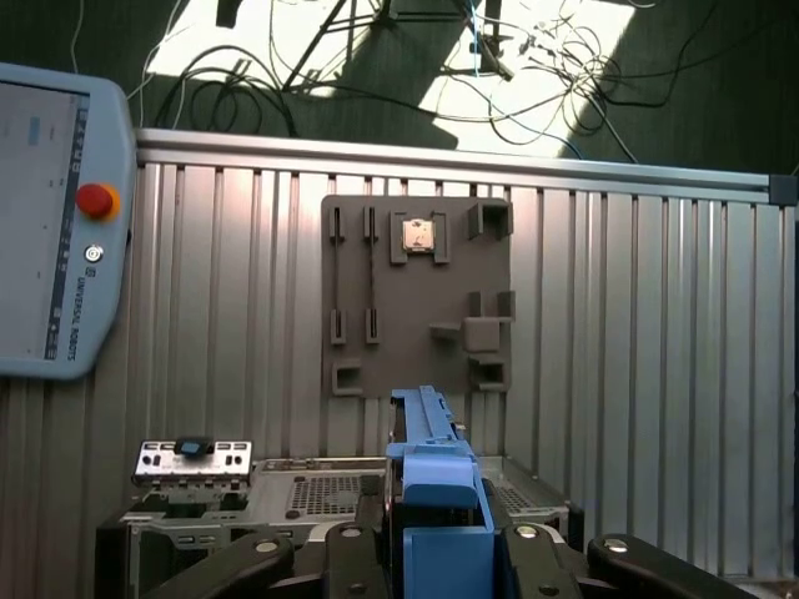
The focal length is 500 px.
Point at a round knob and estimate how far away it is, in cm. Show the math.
Location: (95, 200)
Opposite edges: (94, 184), (94, 217)
Apparent size = 217 - 184 = 33 px
True size ≈ 3.2 cm
Depth = focal length × true size / apparent size = 500 × 3.2 / 33 = 48.5 cm
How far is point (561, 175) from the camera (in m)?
0.580
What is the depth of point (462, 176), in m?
0.562
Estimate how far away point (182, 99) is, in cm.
133.7
